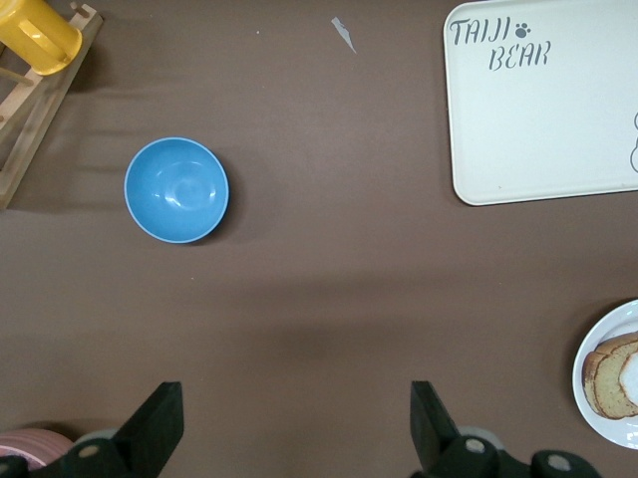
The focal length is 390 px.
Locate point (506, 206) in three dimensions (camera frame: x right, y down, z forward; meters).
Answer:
(0.257, -0.051, 0.534)

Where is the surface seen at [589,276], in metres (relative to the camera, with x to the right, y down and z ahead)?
(0.379, 0.047, 0.542)

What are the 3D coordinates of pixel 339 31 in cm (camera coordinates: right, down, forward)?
(2.3, -28.6, 51.6)

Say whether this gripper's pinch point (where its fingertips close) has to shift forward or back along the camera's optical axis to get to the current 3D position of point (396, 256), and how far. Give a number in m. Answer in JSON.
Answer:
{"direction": "forward", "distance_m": 0.380}

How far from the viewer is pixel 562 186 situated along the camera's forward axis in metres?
0.53

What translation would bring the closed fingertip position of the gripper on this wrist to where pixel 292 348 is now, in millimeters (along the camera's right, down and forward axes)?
(-33, 90, 397)

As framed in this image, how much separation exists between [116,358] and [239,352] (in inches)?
7.33

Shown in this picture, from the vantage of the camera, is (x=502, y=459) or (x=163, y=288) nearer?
(x=502, y=459)

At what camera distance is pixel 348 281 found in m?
0.55

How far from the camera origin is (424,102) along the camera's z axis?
1.716ft

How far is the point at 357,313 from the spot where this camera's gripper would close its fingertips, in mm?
396

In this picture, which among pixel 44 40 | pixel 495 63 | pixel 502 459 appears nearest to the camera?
pixel 502 459

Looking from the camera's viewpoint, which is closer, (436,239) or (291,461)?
(436,239)

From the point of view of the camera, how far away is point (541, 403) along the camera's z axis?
562 mm

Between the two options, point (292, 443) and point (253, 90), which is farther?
point (292, 443)

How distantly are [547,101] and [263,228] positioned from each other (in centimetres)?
42.5

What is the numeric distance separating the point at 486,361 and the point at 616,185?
0.30 meters

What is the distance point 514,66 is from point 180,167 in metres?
0.47

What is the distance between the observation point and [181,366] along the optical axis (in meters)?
0.57

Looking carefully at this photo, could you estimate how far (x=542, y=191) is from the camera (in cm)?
52.9

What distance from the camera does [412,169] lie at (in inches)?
20.96

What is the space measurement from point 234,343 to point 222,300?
66mm

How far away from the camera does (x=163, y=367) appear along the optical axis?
0.57 m

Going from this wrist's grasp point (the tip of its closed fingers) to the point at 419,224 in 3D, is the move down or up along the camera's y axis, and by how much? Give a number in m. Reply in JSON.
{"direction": "up", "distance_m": 0.089}

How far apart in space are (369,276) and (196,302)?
0.25 meters

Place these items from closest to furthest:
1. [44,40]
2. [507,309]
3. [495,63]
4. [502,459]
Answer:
[502,459] < [44,40] < [495,63] < [507,309]

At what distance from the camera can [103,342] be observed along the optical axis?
568 millimetres
